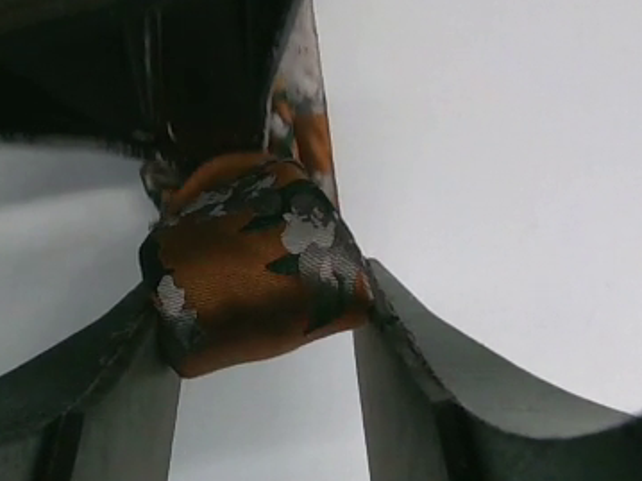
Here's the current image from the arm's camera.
From the camera's point of view, which is nearer: the surface at (13, 388) or the surface at (109, 111)?
That would be the surface at (13, 388).
distance from camera to the surface at (253, 65)? Round it.
13 cm from the camera.
How much extra depth does the surface at (569, 11) have over the surface at (219, 337)? Round it.
By about 6 cm.
Estimate depth: the surface at (25, 177). Round it.
Approximately 17 cm.
